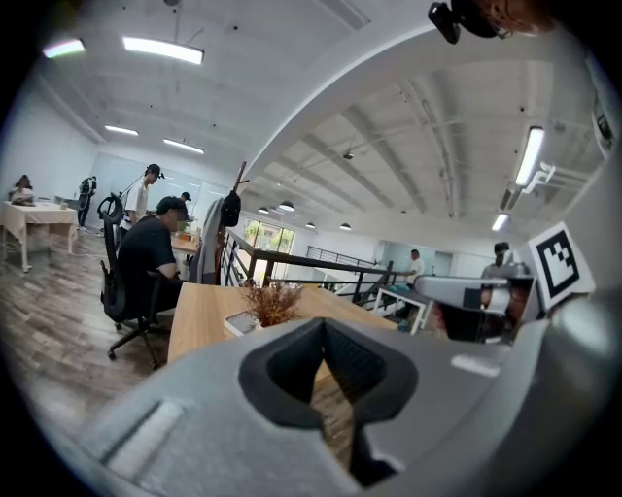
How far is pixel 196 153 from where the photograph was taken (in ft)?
11.361

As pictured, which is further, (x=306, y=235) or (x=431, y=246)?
(x=306, y=235)

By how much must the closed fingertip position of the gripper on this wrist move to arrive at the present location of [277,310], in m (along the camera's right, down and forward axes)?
(-0.127, 0.146, 0.316)

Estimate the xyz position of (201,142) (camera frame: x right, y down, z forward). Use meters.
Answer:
(-3.711, -3.393, 3.445)

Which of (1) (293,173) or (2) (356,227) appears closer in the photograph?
(1) (293,173)

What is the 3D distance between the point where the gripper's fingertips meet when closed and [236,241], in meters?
2.119

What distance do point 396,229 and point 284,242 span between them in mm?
5007

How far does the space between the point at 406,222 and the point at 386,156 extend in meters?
3.746

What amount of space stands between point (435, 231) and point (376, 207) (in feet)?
9.104

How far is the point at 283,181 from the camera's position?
17.488 feet

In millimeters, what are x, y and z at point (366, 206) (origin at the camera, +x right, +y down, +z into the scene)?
(2395, -1879, 6555)

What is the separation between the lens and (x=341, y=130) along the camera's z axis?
2673mm

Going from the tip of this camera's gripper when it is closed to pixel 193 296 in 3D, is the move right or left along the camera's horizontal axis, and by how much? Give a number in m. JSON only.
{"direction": "left", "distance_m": 0.640}

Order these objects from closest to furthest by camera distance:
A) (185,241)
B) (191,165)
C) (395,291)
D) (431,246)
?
(185,241) < (395,291) < (191,165) < (431,246)

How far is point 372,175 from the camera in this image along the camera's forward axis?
4.167m

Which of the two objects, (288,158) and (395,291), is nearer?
(395,291)

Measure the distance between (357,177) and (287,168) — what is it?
2.312 metres

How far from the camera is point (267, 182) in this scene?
568.3cm

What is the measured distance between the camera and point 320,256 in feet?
22.488

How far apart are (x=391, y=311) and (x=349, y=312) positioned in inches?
106.66

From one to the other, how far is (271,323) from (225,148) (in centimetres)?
554.4

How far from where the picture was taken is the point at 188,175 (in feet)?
11.799

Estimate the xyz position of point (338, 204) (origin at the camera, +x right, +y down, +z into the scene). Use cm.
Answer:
(106.9, -196.3, 666.4)

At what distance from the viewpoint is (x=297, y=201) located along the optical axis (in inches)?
259.83

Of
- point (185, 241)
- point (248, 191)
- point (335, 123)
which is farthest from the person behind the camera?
point (248, 191)

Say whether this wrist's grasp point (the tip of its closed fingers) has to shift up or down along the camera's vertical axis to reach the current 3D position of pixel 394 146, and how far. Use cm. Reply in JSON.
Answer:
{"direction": "up", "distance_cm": 224.6}

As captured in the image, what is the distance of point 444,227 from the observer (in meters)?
4.800
